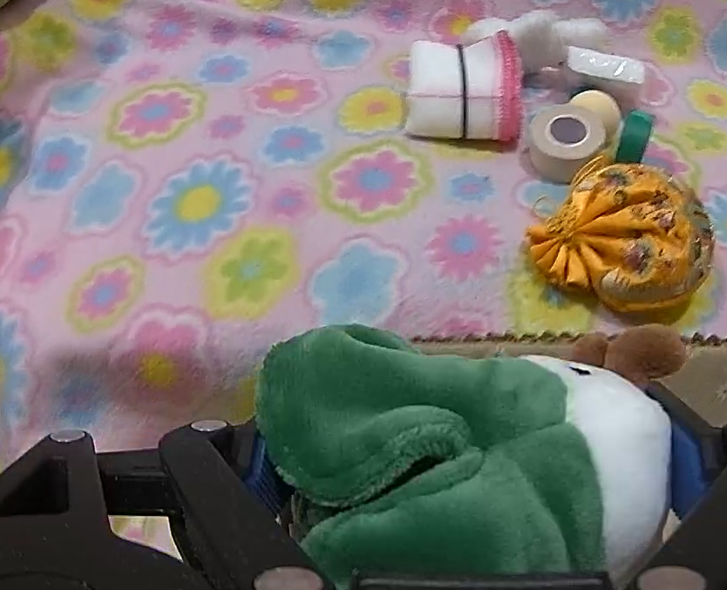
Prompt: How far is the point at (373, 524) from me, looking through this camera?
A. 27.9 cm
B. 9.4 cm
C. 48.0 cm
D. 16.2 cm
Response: B. 9.4 cm

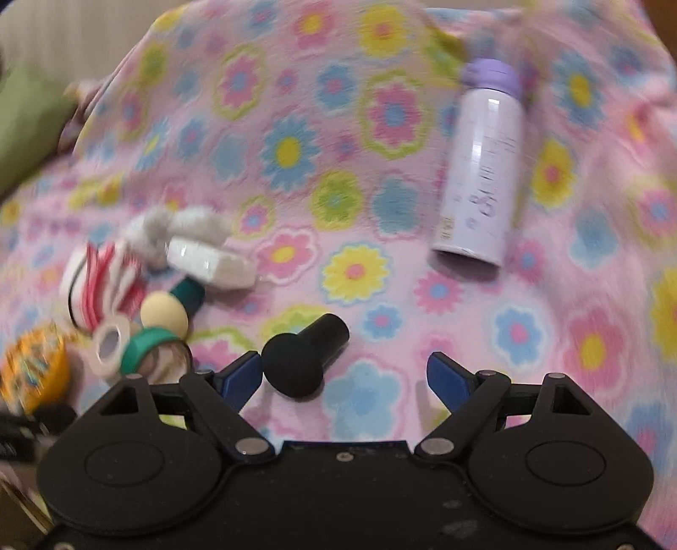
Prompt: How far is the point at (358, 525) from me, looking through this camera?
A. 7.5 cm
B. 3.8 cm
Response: B. 3.8 cm

